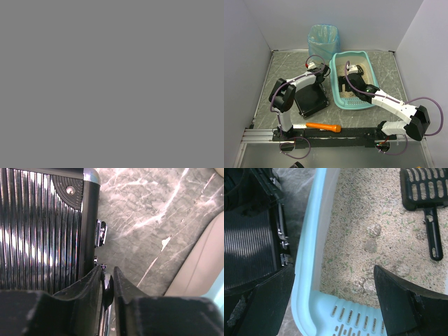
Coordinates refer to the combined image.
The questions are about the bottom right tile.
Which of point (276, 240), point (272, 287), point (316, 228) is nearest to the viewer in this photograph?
point (272, 287)

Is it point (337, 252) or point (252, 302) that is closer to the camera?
point (252, 302)

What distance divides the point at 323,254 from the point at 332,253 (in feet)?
0.078

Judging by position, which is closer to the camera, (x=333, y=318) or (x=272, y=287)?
(x=272, y=287)

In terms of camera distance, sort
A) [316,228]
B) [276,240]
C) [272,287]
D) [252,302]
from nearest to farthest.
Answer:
[252,302]
[272,287]
[316,228]
[276,240]

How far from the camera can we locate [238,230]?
30.2 cm

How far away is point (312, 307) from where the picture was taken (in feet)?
0.707

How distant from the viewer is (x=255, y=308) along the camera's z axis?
0.080 metres

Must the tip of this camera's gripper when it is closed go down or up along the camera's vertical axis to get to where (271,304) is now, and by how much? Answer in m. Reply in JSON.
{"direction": "down", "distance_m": 0.020}

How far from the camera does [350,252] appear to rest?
320 mm

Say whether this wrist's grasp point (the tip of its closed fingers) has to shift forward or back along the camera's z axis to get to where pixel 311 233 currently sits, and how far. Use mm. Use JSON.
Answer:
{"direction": "forward", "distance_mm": 52}

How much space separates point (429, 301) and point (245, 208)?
11.05 inches

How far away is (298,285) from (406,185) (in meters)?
0.293

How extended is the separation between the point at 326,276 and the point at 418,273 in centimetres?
20.6

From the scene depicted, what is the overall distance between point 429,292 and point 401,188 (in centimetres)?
29.8

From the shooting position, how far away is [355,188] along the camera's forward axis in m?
0.329

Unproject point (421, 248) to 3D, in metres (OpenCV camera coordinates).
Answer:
(0.184, -0.006, 0.302)

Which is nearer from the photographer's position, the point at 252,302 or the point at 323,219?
the point at 252,302

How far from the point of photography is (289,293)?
136 millimetres

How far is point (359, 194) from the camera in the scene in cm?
32.9

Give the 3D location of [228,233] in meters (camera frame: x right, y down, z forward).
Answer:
(-0.246, -0.041, 0.304)

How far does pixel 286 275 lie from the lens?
0.127 m

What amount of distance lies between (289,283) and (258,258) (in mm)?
196

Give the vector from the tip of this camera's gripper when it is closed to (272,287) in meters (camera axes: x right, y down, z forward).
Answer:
(-0.043, 0.008, -0.049)

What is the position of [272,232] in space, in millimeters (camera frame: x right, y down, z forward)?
(-139, -41, 289)

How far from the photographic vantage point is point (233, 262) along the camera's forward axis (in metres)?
0.295

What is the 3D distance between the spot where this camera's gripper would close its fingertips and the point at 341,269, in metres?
0.171
